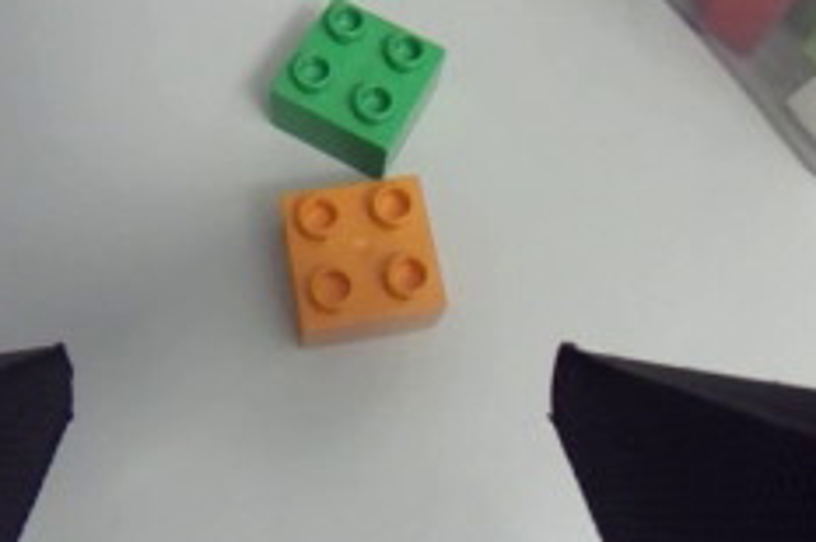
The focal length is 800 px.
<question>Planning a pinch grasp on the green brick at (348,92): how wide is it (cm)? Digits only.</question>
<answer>3.1</answer>
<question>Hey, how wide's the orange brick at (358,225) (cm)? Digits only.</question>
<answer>3.1</answer>
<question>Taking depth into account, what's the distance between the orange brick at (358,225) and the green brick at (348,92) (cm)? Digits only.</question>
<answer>3.3</answer>
